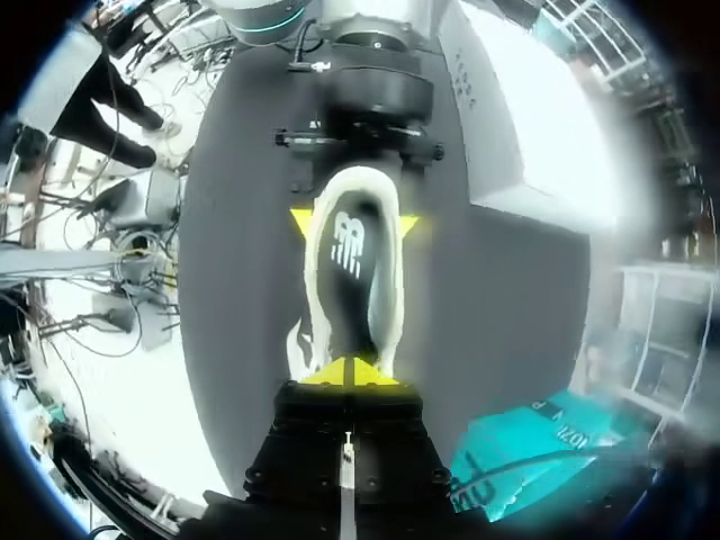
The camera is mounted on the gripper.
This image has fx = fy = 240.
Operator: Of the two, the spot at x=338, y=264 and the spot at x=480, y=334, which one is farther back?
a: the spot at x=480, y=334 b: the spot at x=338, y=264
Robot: a
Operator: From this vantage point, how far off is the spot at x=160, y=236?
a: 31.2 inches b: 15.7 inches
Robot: a
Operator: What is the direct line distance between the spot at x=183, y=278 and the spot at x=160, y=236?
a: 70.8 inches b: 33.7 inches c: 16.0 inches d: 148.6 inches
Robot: b
